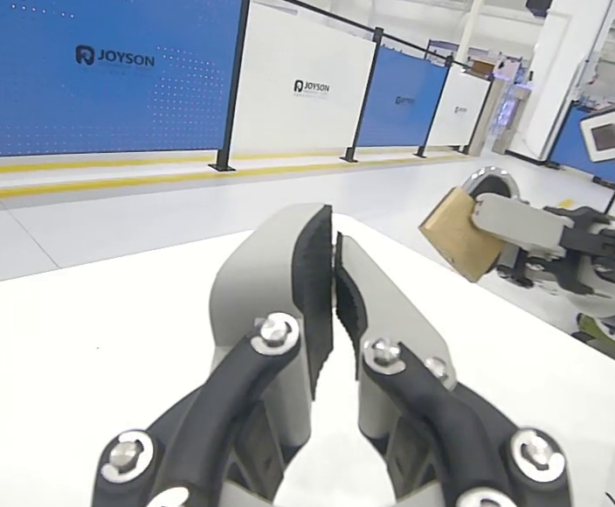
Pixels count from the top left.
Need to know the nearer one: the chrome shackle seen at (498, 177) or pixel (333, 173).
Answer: chrome shackle seen at (498, 177)
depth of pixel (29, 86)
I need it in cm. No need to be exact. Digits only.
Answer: 190
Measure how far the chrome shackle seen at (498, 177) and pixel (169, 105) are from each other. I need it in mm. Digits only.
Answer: 2487
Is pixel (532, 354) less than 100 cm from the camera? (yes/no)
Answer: Yes
